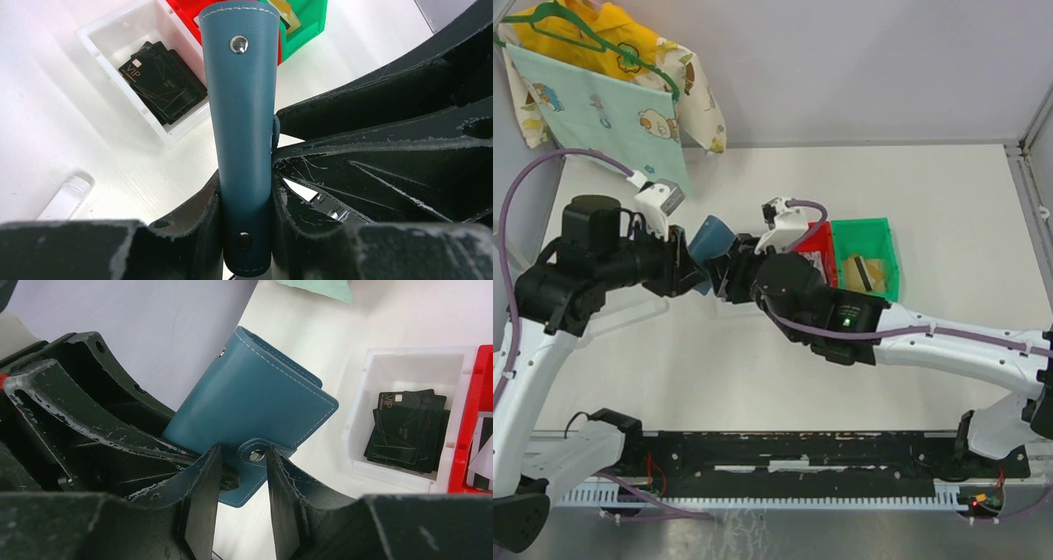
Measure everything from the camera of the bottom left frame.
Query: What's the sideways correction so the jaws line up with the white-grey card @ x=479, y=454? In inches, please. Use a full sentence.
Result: The lateral offset of the white-grey card @ x=479, y=454 from the gripper fingertips is 10.9 in to the right.
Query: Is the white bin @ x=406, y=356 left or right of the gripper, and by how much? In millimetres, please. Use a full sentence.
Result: The TCP must translate sideways to align with the white bin @ x=406, y=356, by 219 mm to the right.
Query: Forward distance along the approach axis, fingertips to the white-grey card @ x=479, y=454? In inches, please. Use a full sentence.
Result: The approach-axis offset between the TCP and the white-grey card @ x=479, y=454 is 2.8 in.
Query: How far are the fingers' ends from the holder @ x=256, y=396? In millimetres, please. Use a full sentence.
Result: Measured at the fingertips, my distance to the holder @ x=256, y=396 is 35 mm.
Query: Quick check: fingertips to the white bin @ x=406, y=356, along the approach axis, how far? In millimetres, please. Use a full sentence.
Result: The approach depth from the fingertips to the white bin @ x=406, y=356 is about 197 mm.
